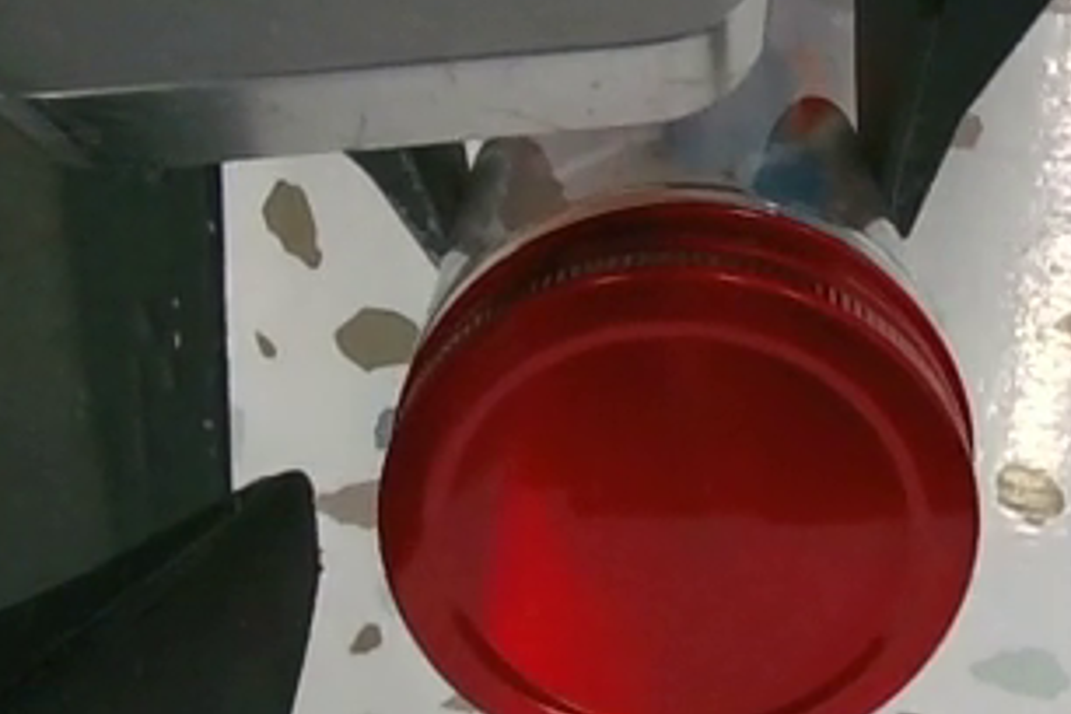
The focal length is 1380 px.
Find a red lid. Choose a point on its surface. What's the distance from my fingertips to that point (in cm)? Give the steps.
Where the fingertips would meet: pixel (693, 509), depth ≈ 14.9 cm
Red lid: pixel (673, 512), depth ≈ 14.0 cm
Ahead = object depth − fingertip depth = 14.0 − 14.9 = -0.9 cm
Right of the fingertips ≈ -0.2 cm
Down from the fingertips ≈ -0.1 cm
Total distance = √(ahead² + right² + down²) = √((-0.9)² + (-0.2)² + (-0.1)²) = 0.9 cm
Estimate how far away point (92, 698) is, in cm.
9.5
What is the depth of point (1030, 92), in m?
0.27
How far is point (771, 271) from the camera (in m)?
0.13
